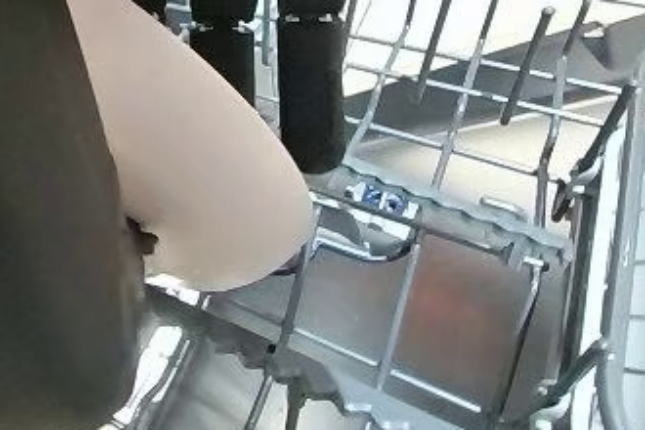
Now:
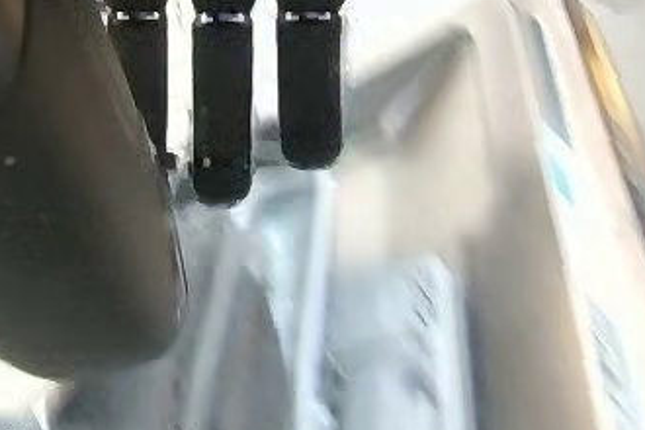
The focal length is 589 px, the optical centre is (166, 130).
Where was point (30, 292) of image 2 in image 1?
on the gripper
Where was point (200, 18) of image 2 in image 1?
moved
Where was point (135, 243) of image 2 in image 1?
on the gripper
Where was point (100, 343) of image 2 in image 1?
on the gripper
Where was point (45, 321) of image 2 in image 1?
on the gripper
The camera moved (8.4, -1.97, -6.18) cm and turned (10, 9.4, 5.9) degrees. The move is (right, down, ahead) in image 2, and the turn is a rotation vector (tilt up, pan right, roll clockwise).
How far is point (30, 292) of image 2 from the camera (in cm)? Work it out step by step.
Match in image 1: it moves with the camera, so can't triangulate
Depth by eye ≈ 7.0 cm
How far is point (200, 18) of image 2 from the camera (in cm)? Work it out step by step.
Match in image 1: it moved, so can't triangulate
Depth by eye ≈ 13.2 cm
